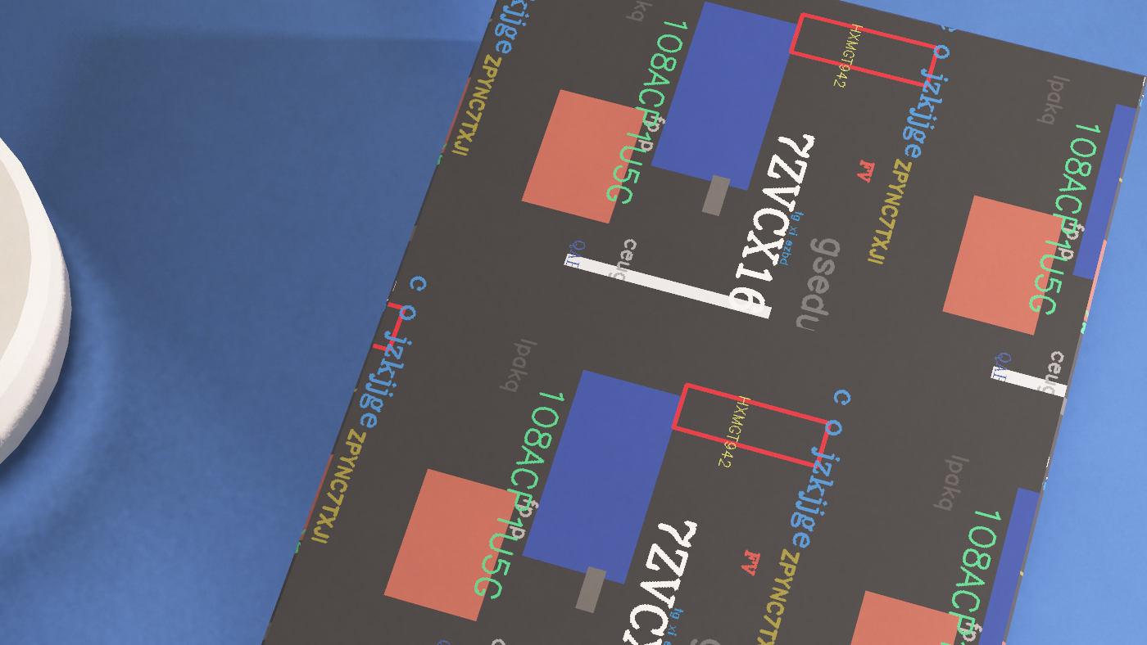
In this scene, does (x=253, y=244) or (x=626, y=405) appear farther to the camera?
(x=253, y=244)

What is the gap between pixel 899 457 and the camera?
62.3 cm

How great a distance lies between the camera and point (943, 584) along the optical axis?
24.03 inches

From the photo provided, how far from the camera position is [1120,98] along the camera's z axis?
660 millimetres

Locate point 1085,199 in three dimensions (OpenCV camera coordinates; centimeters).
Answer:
(12.2, -2.9, 64.9)

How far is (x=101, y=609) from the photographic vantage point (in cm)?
67.7

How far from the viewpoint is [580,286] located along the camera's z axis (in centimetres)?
64.3

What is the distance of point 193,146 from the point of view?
730mm

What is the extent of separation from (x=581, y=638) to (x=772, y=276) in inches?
3.92

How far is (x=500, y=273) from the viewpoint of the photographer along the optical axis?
25.38 inches

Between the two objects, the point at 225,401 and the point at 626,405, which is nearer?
the point at 626,405

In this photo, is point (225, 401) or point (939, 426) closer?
point (939, 426)

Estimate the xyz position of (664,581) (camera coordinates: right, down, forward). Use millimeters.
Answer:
(20, 58, 612)

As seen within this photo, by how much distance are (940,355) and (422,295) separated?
122mm

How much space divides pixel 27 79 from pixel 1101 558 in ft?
1.02

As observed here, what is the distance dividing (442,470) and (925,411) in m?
0.11

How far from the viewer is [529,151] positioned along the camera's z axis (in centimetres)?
65.8

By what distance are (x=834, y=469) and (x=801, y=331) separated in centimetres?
3.5

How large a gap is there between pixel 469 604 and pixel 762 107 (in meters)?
0.14

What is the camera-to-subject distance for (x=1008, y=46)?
0.67m

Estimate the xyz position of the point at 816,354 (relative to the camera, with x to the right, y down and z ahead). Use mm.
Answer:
(56, 7, 634)
